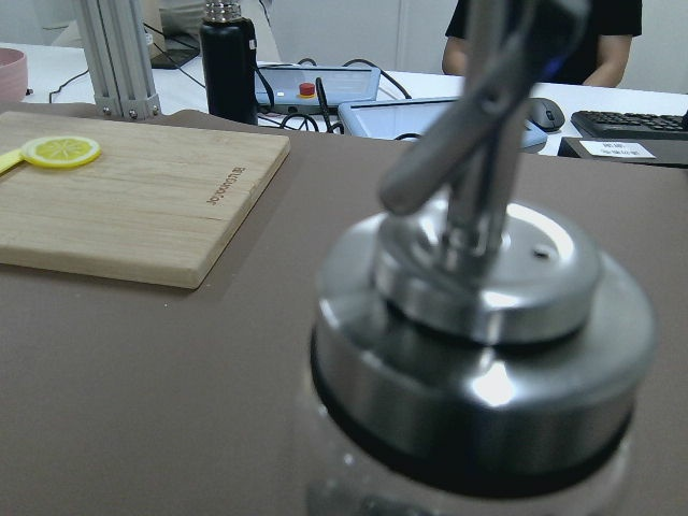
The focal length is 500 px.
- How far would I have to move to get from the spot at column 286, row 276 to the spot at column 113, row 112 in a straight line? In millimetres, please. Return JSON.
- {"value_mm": 367}
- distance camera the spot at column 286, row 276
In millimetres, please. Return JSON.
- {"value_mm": 344}
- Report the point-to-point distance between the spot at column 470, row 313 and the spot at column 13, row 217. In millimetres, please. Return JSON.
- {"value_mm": 365}
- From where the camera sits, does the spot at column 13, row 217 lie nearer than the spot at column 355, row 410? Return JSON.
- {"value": false}
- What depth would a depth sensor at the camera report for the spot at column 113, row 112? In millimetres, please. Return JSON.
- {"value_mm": 571}
